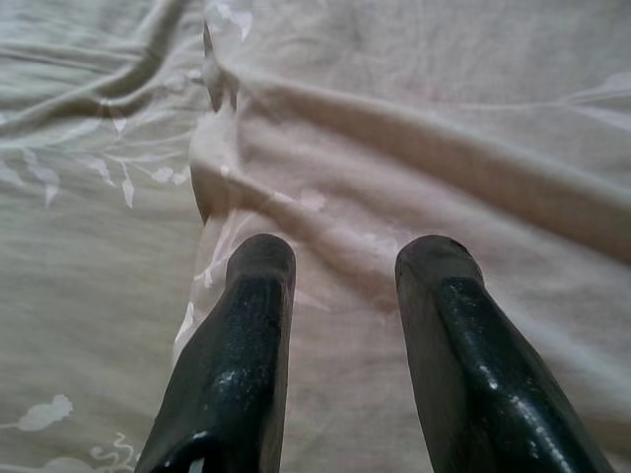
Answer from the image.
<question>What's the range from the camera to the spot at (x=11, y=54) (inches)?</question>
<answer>Roughly 12.8 in.</answer>
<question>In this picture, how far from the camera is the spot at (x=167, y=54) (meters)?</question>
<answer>Maybe 0.345 m.</answer>
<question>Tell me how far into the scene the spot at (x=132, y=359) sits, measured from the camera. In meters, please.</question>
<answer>Estimated at 0.255 m.</answer>
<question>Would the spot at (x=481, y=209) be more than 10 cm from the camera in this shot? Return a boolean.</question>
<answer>true</answer>
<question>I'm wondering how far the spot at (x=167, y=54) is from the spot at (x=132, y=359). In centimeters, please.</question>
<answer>About 25.6 cm apart.</answer>
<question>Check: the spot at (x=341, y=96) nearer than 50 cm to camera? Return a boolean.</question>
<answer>true</answer>
